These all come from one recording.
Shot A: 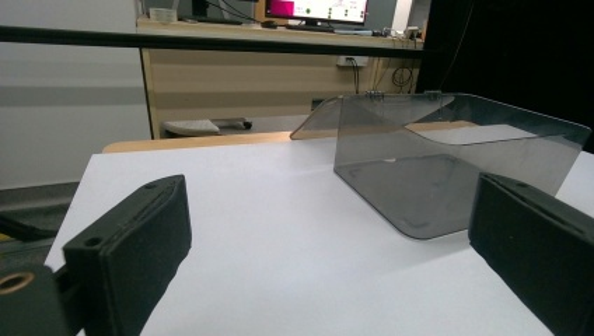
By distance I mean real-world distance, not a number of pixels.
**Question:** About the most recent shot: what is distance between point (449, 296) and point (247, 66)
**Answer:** Around 1347 millimetres

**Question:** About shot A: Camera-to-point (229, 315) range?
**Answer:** Around 198 millimetres

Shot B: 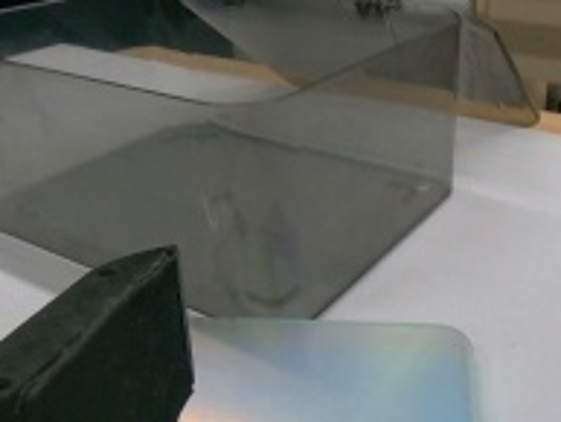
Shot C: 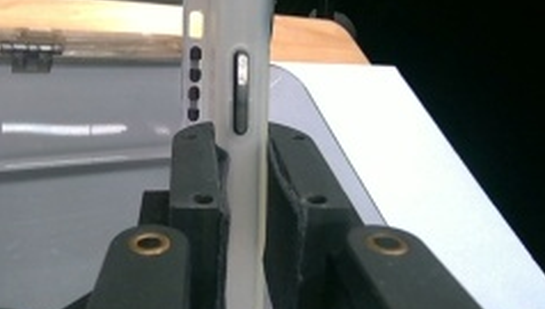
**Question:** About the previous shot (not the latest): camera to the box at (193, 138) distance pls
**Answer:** Around 226 millimetres

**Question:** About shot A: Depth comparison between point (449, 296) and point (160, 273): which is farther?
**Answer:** Point (449, 296)

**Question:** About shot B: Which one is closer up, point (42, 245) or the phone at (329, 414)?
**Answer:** The phone at (329, 414)

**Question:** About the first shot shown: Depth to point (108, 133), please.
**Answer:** Around 1279 millimetres

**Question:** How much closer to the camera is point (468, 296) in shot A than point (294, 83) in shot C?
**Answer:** 260 millimetres

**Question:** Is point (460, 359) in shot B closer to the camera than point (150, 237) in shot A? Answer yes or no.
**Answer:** No

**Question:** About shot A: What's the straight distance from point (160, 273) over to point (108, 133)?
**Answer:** Around 1439 millimetres

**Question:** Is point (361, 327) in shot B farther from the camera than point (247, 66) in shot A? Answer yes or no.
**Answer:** No

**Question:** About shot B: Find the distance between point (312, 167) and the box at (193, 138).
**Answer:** Around 42 millimetres

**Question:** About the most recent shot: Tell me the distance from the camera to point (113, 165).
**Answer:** Around 326 millimetres

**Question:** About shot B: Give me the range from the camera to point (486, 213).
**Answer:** Around 324 millimetres

